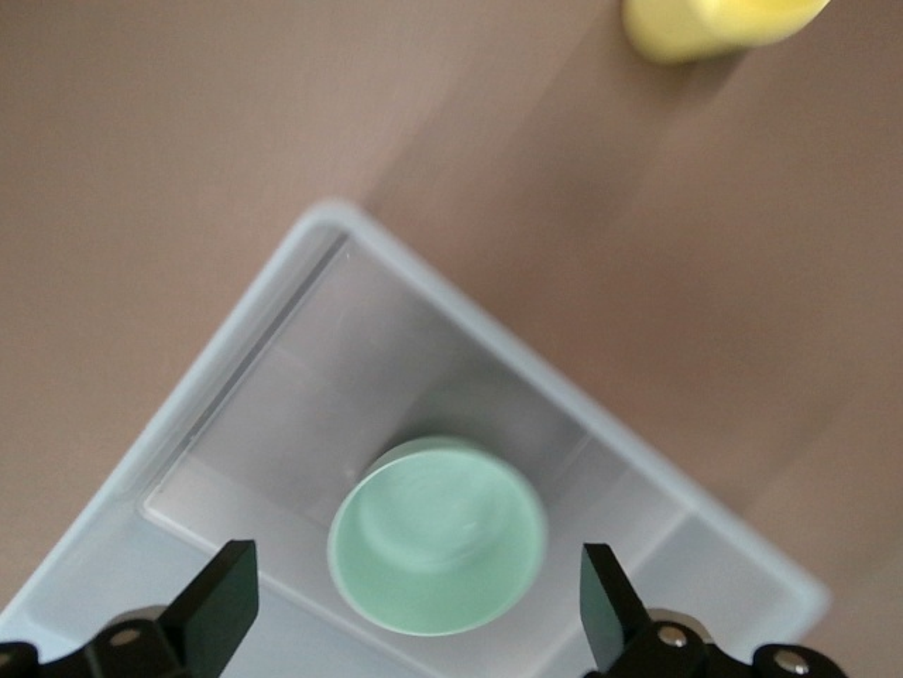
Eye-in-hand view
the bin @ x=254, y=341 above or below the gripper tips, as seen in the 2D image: Above
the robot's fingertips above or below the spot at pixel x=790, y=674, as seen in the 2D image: Above
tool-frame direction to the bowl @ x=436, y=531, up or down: Down
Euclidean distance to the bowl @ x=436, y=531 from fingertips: 6.8 inches
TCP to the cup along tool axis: 3.4 inches
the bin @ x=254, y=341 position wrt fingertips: Left by 4.0 inches, up by 2.0 inches, forward by 5.7 inches
